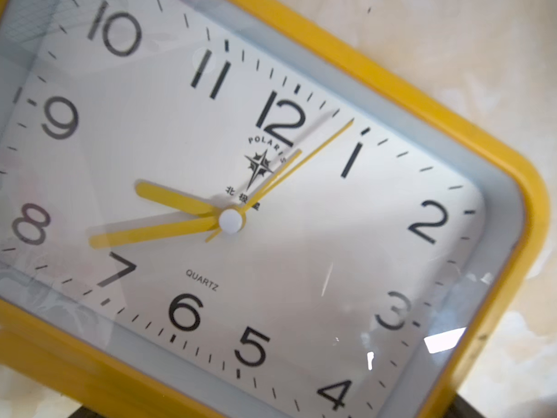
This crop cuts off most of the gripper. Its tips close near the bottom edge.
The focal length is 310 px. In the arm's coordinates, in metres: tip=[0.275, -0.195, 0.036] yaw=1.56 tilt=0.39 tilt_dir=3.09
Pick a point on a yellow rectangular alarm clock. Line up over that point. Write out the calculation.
Yellow rectangular alarm clock: pixel (228, 221)
Going straight down, the gripper lands at: (269, 362)
Offset right in the picture ≈ -0.013 m
Offset up in the picture ≈ 0.053 m
Picture right, in the arm's axes = (cos(yaw), sin(yaw)) = (cos(1.56), sin(1.56)) = (0.011, 1.000)
Picture up, in the arm's axes = (-sin(yaw), cos(yaw)) = (-1.000, 0.011)
Move = offset right × picture right + offset up × picture up = -0.013 × (0.011, 1.000) + 0.053 × (-1.000, 0.011) = (-0.053, -0.012) m
Target = tip + move = (0.275, -0.195) + (-0.053, -0.012) = (0.222, -0.207) m
Distance to move = √((-0.053)² + (-0.012)²) = 0.054 m
Lined up already (within 0.02 m)? 0.054 ≥ 0.02, so no
